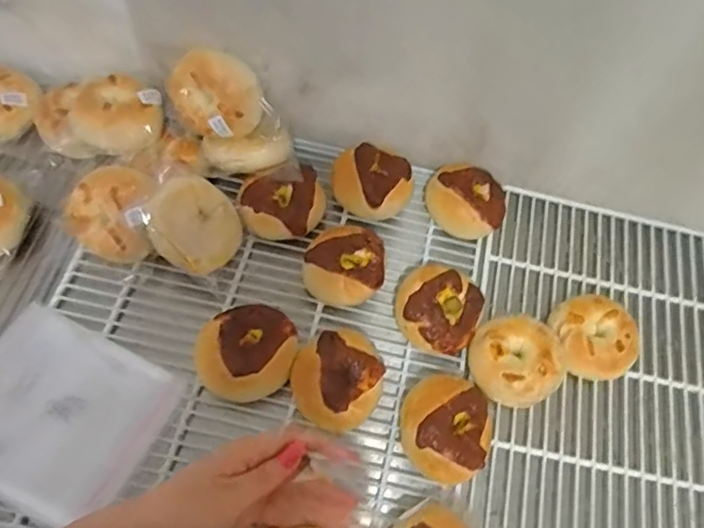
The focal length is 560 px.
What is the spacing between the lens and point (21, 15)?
2.314 feet

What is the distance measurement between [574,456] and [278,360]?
0.36 m

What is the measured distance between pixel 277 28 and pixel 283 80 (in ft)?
0.20

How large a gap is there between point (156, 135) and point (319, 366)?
1.167 feet

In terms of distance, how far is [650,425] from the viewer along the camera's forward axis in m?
0.67

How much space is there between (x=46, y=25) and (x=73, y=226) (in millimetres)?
261

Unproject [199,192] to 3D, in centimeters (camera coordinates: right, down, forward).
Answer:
(-17.4, -8.4, 66.3)

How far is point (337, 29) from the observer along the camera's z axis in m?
0.63

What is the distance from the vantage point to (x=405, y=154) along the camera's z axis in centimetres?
75.8

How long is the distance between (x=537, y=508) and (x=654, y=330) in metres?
0.28

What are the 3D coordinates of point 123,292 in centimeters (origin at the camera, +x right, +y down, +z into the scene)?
(-26.6, 3.2, 68.7)

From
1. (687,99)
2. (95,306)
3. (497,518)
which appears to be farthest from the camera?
(95,306)

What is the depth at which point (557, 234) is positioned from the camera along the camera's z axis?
2.518ft

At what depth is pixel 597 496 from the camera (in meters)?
0.64

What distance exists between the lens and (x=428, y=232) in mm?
742

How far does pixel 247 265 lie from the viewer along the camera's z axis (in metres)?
0.72

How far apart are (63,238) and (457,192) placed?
483mm

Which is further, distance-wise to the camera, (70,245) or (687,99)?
(70,245)

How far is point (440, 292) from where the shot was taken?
664 mm

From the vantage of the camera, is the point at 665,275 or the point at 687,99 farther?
the point at 665,275

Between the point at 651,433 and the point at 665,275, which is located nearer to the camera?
the point at 651,433

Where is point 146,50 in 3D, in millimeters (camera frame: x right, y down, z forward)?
(-250, -264, 704)

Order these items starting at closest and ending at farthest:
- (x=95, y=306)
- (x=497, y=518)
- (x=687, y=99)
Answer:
(x=687, y=99)
(x=497, y=518)
(x=95, y=306)
